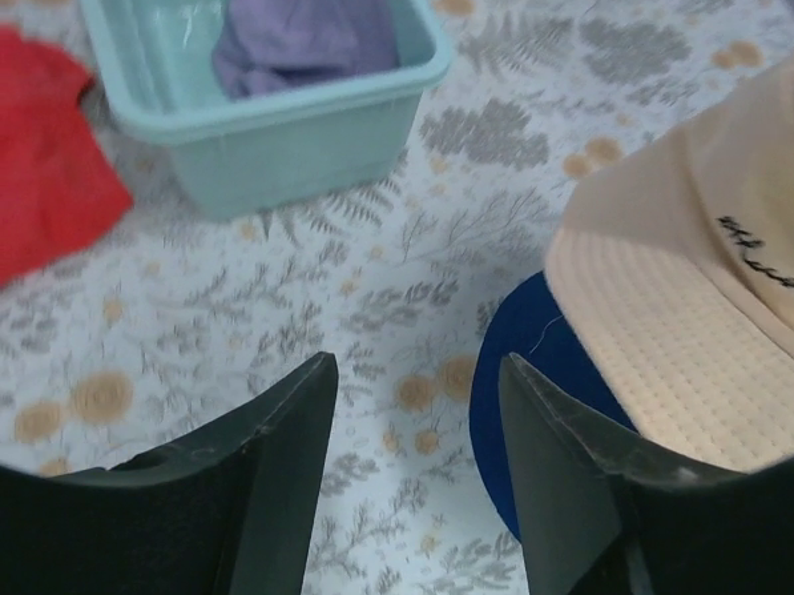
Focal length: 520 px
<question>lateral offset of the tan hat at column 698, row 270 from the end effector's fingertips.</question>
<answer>11.4 centimetres to the right</answer>
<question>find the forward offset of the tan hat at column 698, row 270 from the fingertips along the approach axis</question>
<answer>6.2 centimetres</answer>
